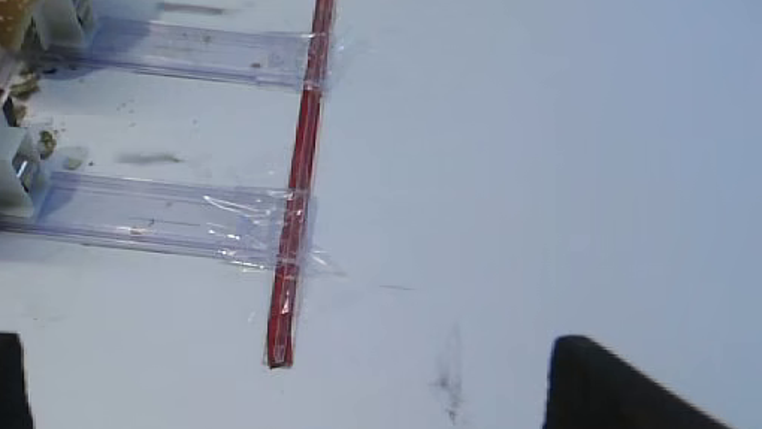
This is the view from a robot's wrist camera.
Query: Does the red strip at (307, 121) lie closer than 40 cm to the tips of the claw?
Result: yes
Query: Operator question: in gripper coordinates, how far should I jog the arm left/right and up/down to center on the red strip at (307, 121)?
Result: 1.2 cm to the right, 3.2 cm down
